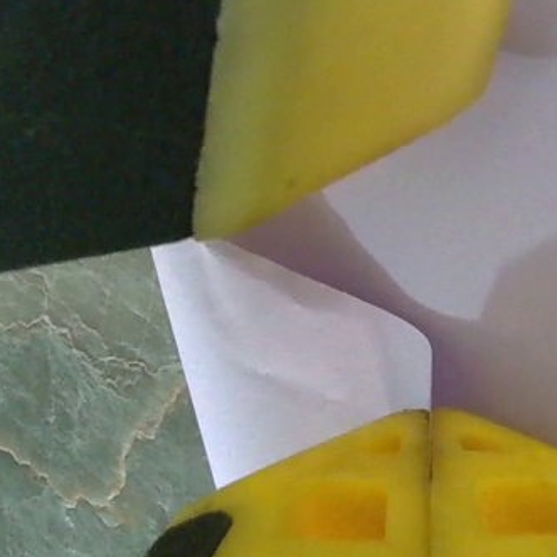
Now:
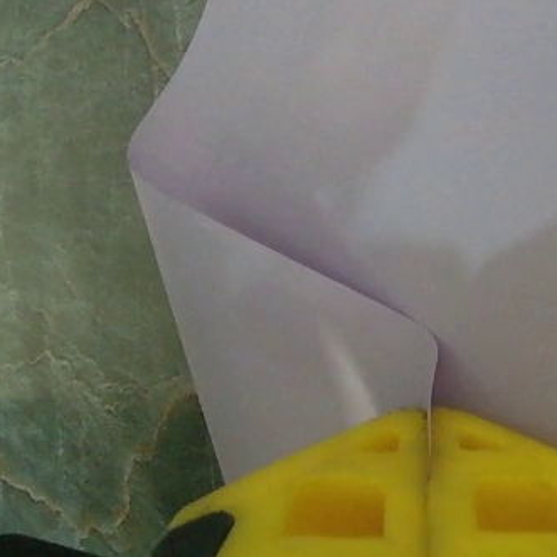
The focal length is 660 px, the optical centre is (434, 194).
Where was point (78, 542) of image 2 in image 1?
[64, 511]
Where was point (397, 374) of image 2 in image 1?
moved
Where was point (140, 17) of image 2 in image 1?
out of view
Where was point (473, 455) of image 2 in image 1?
on the gripper
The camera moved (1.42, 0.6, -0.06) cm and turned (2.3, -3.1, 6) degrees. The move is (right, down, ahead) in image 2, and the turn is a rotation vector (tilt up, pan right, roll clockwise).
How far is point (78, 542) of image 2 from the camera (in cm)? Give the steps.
In image 1: (64, 511)
Lens distortion: small
Corrected for the turn = (64, 511) rotated by (-2.3, 3.1, -6) degrees = (138, 570)
Shift in x = 138 − 78 = 60 px
Pixels from centre = 138 − 434 = -296 px
Depth = (focal length × move right − pixels from centre × move ahead) / shift = (660 × 1.42 − (-296) × (-0.06)) / 60 = (937.2 − 17.76) / 60 = 919.44 / 60 = 15.3 cm
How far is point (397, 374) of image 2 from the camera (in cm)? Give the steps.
In image 1: it moved, so can't triangulate
Depth ≈ 9.7 cm
